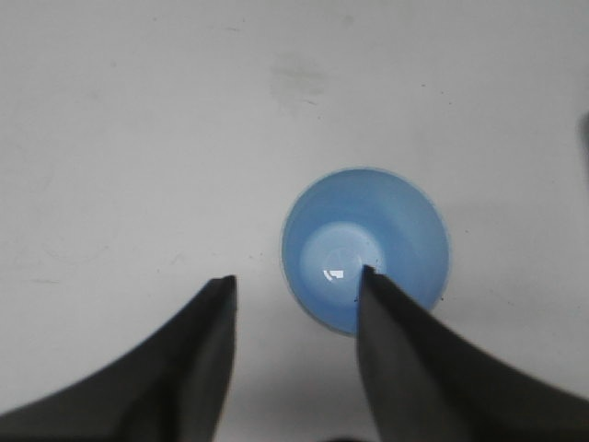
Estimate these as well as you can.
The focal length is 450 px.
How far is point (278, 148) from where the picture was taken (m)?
Around 0.295 m.

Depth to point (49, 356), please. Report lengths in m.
0.260 m.

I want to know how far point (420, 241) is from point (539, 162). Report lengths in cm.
Around 13.1 cm, point to point.

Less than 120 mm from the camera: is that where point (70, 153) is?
No

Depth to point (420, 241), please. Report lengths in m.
I'd estimate 0.223 m.

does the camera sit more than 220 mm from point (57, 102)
Yes

